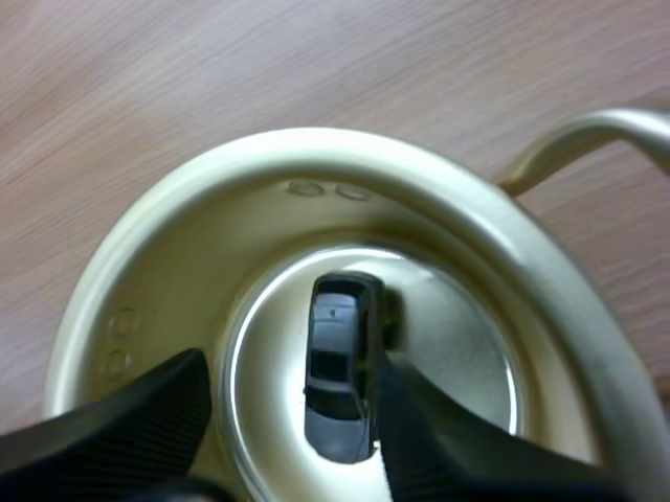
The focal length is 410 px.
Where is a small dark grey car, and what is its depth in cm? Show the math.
Location: (341, 382)
Edge pixels: (338, 462), (347, 274)
Apparent size = sqrt((347 - 338)^2 + (462 - 274)^2) = 188 px
Real size ≈ 5.9 cm
Distance from the camera = focal length * real size / apparent size = 410 * 5.9 / 188 = 12.9 cm
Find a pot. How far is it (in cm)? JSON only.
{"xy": [585, 137], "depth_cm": 13.7}
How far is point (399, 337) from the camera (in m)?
0.151
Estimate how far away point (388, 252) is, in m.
0.154
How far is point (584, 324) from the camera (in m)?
0.075
